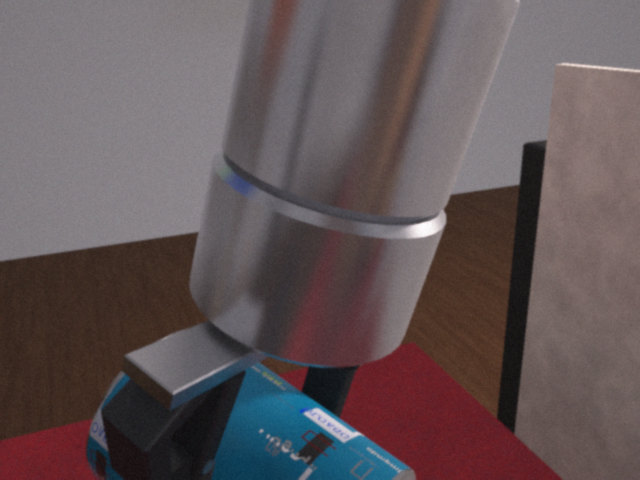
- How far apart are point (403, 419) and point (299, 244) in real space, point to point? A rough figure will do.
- approx. 68 cm
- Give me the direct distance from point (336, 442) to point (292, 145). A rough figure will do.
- approx. 11 cm
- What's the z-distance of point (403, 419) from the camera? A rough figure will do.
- approx. 78 cm
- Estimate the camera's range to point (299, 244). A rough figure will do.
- approx. 16 cm
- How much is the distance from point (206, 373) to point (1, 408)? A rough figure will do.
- approx. 243 cm
